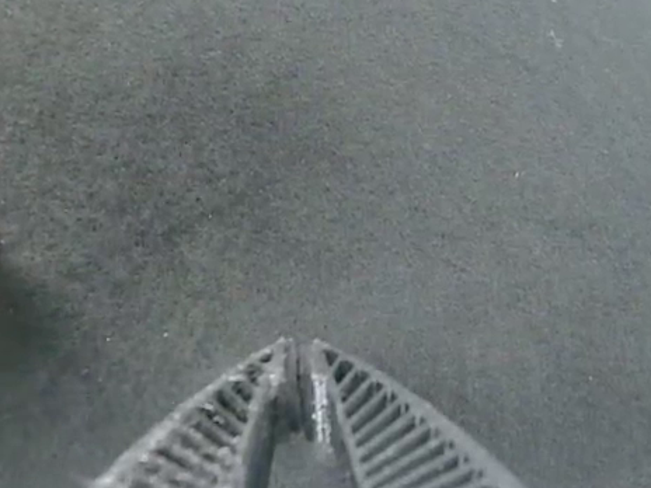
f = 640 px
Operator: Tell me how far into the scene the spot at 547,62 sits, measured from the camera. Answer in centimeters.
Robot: approx. 25.4 cm
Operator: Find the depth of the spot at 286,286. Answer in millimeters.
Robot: approx. 185 mm
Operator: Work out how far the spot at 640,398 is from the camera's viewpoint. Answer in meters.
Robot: approx. 0.193 m
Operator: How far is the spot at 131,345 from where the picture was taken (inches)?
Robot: approx. 6.6 in
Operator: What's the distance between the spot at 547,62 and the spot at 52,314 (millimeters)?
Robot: approx. 203 mm
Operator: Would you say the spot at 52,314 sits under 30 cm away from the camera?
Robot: yep
